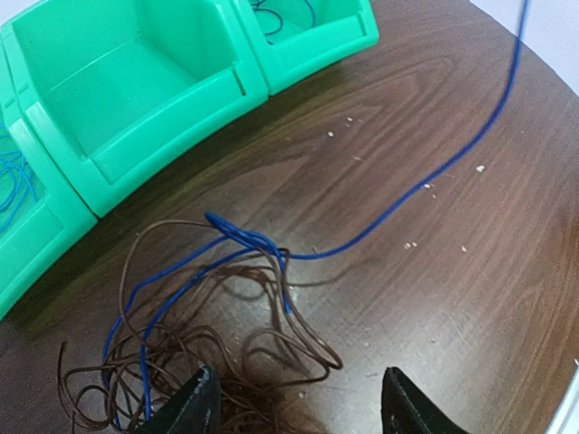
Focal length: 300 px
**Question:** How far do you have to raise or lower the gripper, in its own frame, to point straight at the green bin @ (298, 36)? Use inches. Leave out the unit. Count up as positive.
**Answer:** 5.1

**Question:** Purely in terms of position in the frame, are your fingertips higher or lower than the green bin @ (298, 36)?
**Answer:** lower

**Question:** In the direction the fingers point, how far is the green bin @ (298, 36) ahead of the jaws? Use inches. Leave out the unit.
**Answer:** 5.7

